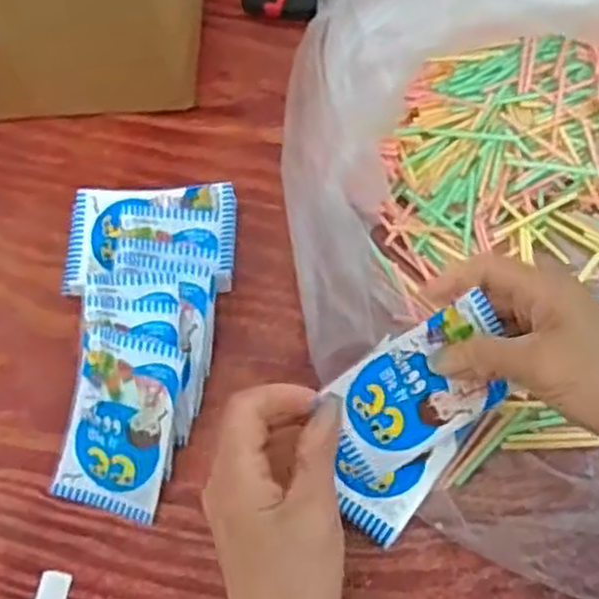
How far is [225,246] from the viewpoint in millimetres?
502

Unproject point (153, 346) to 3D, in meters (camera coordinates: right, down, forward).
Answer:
(-0.085, 0.027, 0.463)

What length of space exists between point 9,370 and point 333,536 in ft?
0.855

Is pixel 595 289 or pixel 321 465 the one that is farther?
pixel 595 289

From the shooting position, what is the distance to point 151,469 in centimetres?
46.8

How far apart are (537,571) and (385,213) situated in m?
0.242

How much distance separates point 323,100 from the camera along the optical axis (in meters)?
0.469

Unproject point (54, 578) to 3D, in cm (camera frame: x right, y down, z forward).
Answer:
(-14.0, 16.1, 46.5)

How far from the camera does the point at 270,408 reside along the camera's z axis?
375 millimetres

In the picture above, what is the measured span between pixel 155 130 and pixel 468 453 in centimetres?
32.7

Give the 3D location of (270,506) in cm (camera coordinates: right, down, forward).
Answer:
(-1.3, 9.7, 36.7)

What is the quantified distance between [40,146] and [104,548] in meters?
0.297

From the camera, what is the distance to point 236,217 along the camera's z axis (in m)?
0.539

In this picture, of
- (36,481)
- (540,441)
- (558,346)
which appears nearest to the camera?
(558,346)

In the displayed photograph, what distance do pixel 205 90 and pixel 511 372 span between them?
0.345 meters

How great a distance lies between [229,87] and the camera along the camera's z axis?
0.590m

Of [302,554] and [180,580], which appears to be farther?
[180,580]

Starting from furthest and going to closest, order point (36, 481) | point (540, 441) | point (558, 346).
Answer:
1. point (36, 481)
2. point (540, 441)
3. point (558, 346)

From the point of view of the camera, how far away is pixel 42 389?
0.513m

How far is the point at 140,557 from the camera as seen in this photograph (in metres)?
0.460

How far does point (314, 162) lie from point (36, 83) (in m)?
0.207

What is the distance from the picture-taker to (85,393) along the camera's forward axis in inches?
18.83
